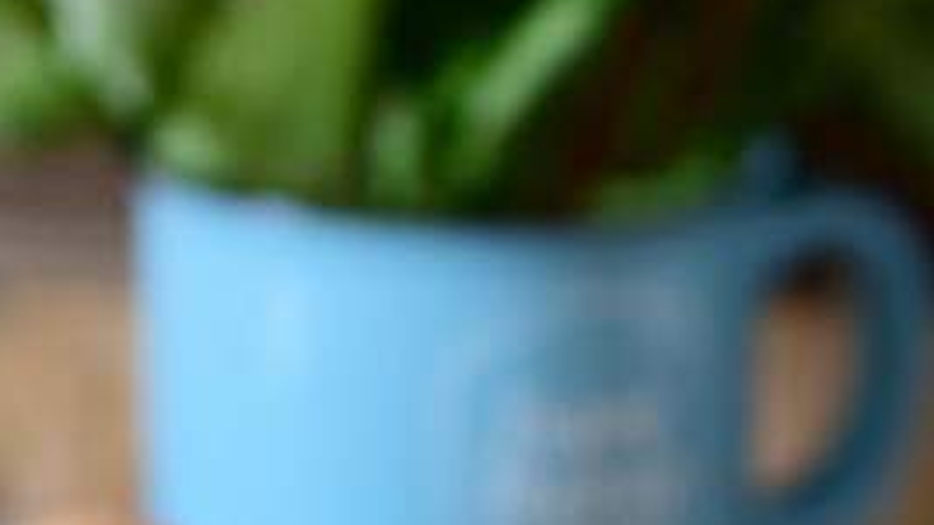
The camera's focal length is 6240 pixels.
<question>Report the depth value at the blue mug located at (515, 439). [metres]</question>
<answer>0.952 metres, roughly.</answer>
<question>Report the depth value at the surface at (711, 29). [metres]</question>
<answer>1.031 metres, roughly.</answer>
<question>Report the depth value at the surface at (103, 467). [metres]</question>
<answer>1.124 metres, roughly.</answer>
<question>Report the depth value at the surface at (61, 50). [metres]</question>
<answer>0.998 metres, roughly.</answer>
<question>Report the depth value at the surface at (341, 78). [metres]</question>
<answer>0.944 metres, roughly.</answer>
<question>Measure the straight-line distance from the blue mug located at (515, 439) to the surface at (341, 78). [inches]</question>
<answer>Straight line: 2.4 inches.</answer>
